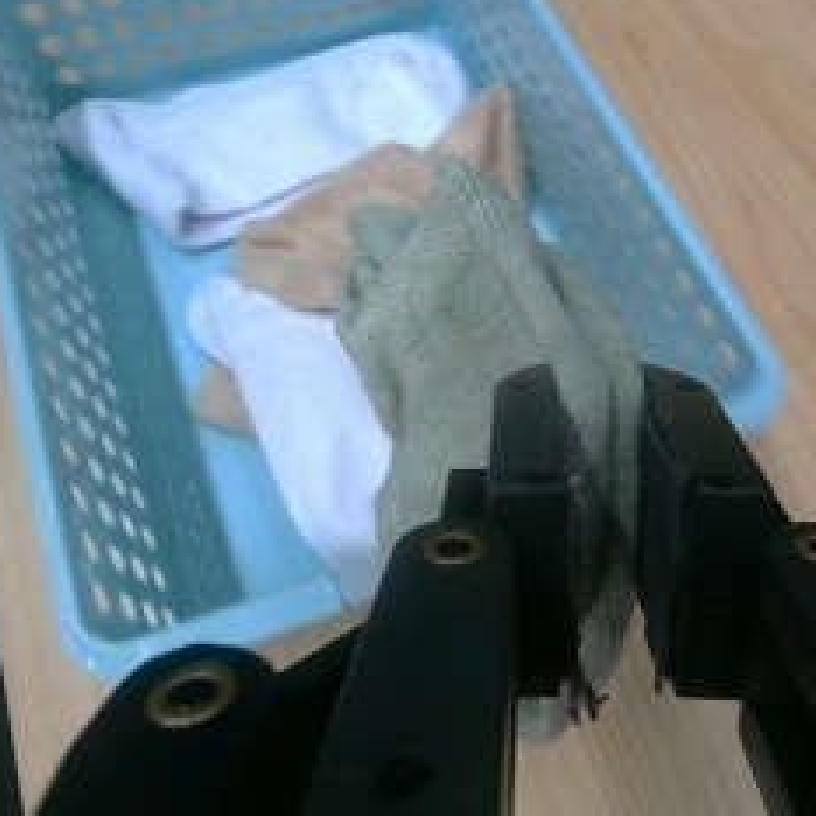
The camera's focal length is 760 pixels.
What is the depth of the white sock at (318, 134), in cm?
33.8
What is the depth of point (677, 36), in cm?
41.7
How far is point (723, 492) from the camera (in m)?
0.08
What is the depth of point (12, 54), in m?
0.31
